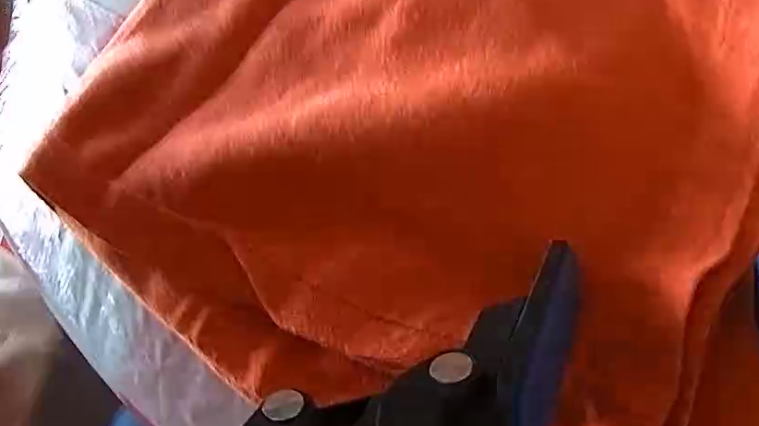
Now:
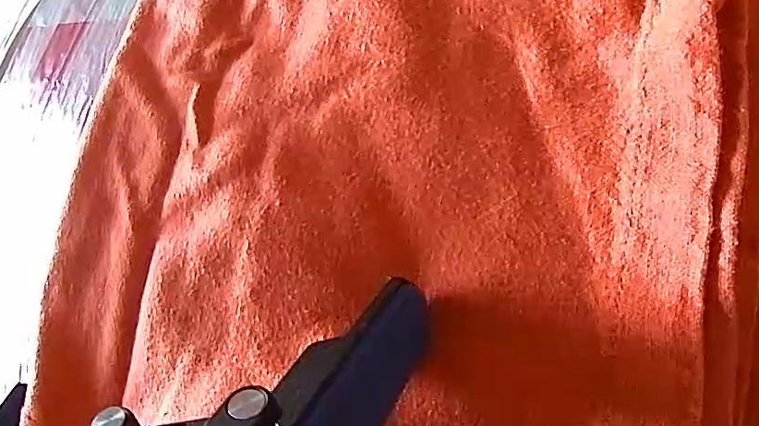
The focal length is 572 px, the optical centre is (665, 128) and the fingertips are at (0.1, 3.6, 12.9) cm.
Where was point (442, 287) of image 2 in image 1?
[575, 55]
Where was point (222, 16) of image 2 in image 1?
out of view
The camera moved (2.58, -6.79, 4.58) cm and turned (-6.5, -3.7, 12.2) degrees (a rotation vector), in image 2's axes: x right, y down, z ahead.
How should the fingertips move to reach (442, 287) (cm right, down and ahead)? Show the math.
In image 1: (575, 55)
Lens distortion: noticeable, but triangulation still works here
Without the rotation = (575, 55) rotated by (6.5, 3.7, -12.2) degrees = (591, 6)
Disparity in y = 6 - 287 = -281 px
Pixels from centre = 6 - 128 = -122 px
Depth = (focal length * move down - pixels from centre * move ahead) / disparity = (572 * (-6.79) - (-122) * 4.58) / (-281) = (-3883.88 - (-558.76)) / (-281) = -3325.12 / (-281) = 11.8 cm
Right of the camera ~ -5.0 cm
Down from the camera ~ 3.6 cm
From the fingertips = (right, down, depth) - fingertips = (-5.0, 3.6, 11.8) - (0.1, 3.6, 12.9) = (-5.1, 0.0, -1.1) cm
Between the fingers? no
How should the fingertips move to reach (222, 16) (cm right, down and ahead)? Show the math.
In image 1: out of view, so can't triangulate
Estimated depth ~ 14.5 cm
Right of the camera ~ -14.7 cm
Down from the camera ~ -3.7 cm
From the fingertips = (right, down, depth) - fingertips = (-14.7, -3.7, 14.5) - (0.1, 3.6, 12.9) = (-14.8, -7.3, 1.6) cm
Between the fingers? no
